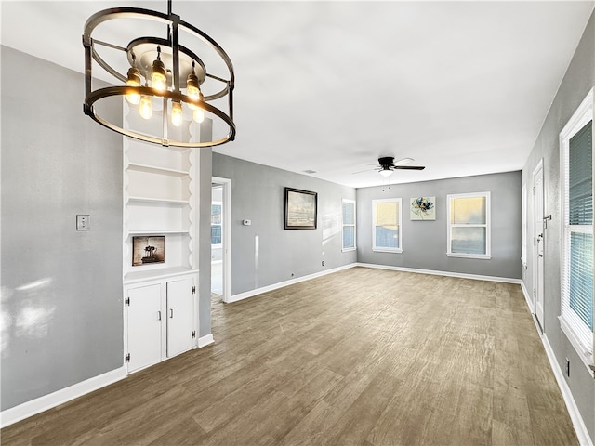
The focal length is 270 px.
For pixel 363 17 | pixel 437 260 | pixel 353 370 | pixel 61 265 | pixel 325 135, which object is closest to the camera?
pixel 363 17

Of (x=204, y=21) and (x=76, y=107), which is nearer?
(x=204, y=21)

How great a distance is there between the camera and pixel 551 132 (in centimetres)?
270

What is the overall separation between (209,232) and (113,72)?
202 cm

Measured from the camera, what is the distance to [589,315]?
1749mm

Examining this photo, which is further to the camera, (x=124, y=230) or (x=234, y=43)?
(x=124, y=230)

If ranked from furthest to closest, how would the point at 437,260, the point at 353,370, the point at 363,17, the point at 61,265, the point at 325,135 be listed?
the point at 437,260 > the point at 325,135 > the point at 353,370 > the point at 61,265 > the point at 363,17

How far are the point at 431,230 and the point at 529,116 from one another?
4437 mm

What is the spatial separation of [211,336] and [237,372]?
0.76m

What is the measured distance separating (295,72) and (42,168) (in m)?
2.10

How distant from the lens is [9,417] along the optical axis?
6.17 ft

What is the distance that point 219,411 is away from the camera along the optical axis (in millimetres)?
2004

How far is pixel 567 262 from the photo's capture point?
2.13 metres

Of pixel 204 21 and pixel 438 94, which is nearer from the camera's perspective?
pixel 204 21

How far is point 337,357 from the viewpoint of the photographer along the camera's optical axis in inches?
110

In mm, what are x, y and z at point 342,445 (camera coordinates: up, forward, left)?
(-1403, 1684, -284)

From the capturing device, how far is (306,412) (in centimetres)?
199

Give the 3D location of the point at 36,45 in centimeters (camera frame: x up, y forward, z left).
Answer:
(126, 190, 185)

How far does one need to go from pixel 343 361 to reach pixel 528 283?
4.06 meters

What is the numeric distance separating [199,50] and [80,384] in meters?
2.79

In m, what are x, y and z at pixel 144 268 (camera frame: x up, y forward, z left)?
(-0.50, 2.88, 1.65)

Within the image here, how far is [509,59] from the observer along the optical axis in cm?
199

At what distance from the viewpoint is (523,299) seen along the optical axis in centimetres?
473
